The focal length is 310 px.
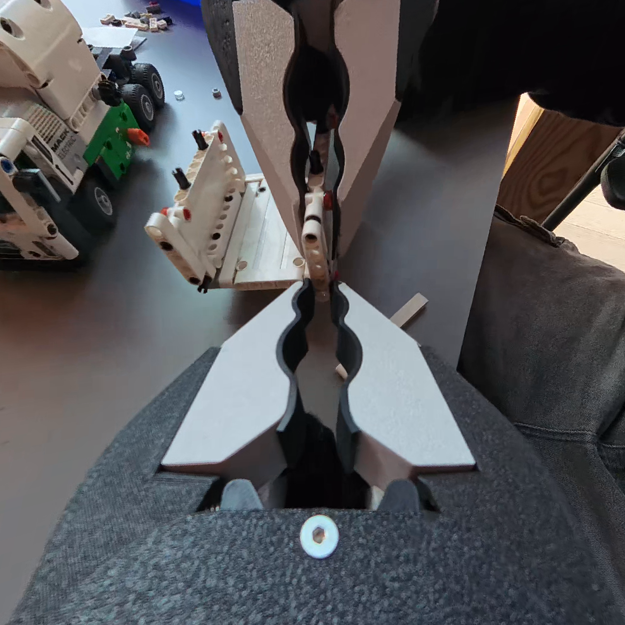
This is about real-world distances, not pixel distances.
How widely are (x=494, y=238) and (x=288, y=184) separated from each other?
0.343 m

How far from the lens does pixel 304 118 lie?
6.17 inches

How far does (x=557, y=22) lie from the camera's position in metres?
0.220

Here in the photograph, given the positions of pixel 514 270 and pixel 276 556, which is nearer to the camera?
pixel 276 556

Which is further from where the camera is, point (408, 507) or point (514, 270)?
point (514, 270)

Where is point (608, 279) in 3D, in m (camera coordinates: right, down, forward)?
(0.354, -0.039, 0.358)

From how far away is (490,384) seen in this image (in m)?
0.347

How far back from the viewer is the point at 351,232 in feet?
0.452

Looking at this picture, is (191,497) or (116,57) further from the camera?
(116,57)

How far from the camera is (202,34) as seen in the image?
358 mm

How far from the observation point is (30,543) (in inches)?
5.35

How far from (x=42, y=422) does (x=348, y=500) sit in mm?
156

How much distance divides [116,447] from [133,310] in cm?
14.1

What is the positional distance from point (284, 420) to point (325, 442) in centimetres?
9.0

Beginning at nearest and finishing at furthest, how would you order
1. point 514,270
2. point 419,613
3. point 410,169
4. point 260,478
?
point 419,613, point 260,478, point 410,169, point 514,270

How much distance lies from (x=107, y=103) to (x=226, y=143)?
8.9 cm

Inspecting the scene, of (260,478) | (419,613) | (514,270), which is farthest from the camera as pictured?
(514,270)

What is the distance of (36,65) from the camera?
6.40 inches

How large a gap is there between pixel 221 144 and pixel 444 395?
171 millimetres

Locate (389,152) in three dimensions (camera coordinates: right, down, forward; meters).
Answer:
(0.065, -0.132, 0.259)

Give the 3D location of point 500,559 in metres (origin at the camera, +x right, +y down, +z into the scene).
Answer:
(0.029, 0.037, 0.045)

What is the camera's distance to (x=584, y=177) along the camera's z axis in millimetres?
540

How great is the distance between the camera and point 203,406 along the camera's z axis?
0.077 m
